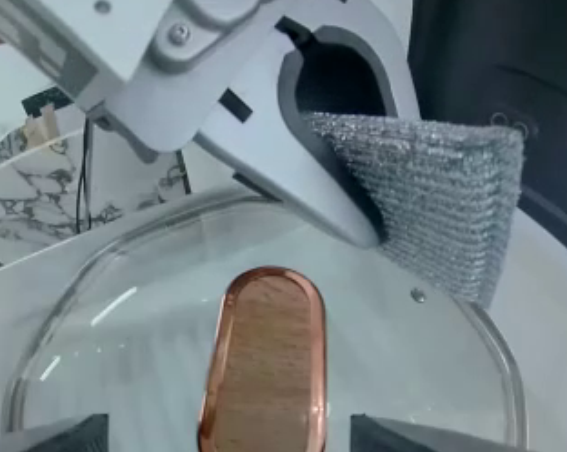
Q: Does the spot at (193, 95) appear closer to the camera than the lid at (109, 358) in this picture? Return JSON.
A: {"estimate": true}
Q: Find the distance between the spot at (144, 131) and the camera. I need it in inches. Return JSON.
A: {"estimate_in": 3.6}
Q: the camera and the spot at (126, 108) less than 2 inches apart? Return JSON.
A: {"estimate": false}
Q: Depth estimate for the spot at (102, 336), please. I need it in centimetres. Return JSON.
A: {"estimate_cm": 15.6}
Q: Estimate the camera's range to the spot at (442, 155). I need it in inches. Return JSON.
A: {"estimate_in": 4.0}
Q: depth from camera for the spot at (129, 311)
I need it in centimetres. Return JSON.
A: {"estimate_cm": 17.4}
